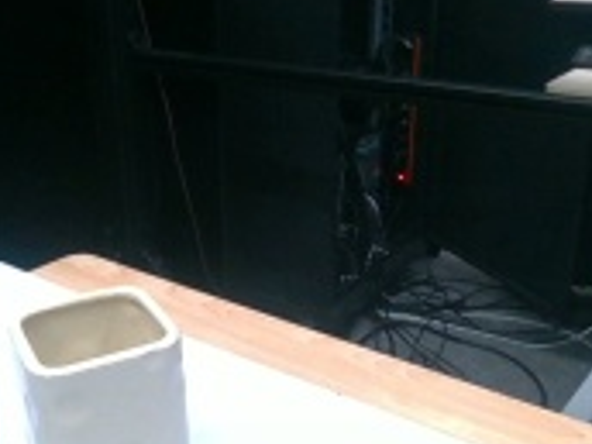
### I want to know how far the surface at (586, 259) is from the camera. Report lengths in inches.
Approximately 74.3 in.

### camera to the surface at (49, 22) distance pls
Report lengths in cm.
Depth: 157.6 cm.

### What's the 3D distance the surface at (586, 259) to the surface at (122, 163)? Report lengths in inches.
The distance is about 45.2 in.

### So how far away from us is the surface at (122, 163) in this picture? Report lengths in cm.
The surface at (122, 163) sits about 166.0 cm away.

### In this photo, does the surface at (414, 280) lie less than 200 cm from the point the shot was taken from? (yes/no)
no

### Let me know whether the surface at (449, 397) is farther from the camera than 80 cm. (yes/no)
no

